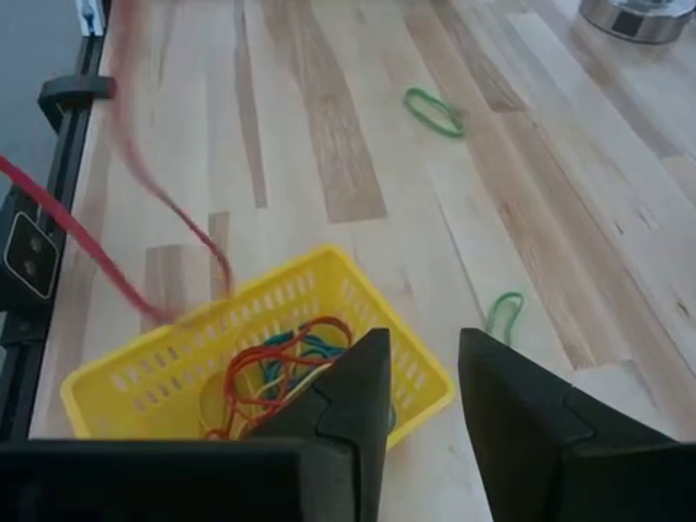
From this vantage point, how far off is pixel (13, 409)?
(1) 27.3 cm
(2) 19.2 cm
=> (1)
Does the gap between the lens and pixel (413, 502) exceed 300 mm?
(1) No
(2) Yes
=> (1)
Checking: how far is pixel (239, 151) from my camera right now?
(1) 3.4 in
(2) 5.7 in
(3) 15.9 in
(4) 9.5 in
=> (3)
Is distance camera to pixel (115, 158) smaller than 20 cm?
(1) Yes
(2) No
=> (2)
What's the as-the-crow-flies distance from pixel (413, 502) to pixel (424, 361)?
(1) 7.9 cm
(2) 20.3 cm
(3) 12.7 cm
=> (1)
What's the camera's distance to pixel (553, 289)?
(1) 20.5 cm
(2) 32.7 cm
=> (2)
